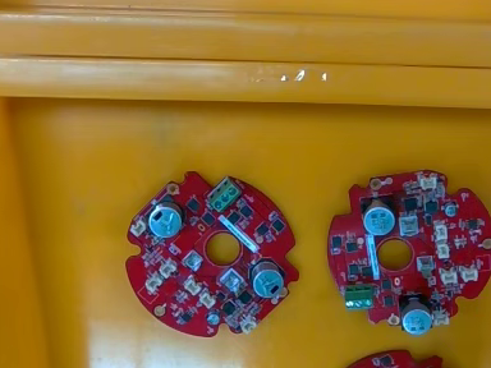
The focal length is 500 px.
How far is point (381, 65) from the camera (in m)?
0.192
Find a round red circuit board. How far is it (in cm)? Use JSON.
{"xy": [450, 248], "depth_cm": 27.2}
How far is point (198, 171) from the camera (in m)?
0.269
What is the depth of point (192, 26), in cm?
18.6
